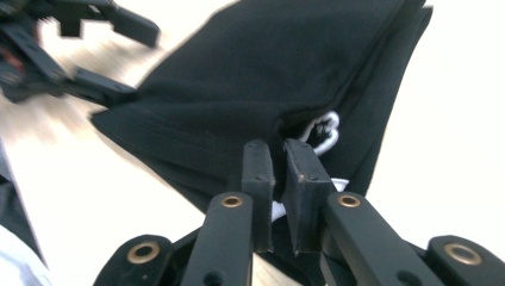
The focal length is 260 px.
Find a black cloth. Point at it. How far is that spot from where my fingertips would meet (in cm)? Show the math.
Where the fingertips would meet: pixel (272, 157), depth ≈ 11.2 cm
Black cloth: pixel (285, 61), depth ≈ 19.4 cm
Ahead = object depth − fingertip depth = 19.4 − 11.2 = 8.2 cm
Right of the fingertips ≈ 1.6 cm
Down from the fingertips ≈ -6.7 cm
Total distance = √(ahead² + right² + down²) = √(8.2² + 1.6² + (-6.7)²) = 10.7 cm
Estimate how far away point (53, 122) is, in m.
0.227
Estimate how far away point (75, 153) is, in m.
0.203
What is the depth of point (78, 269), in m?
0.153
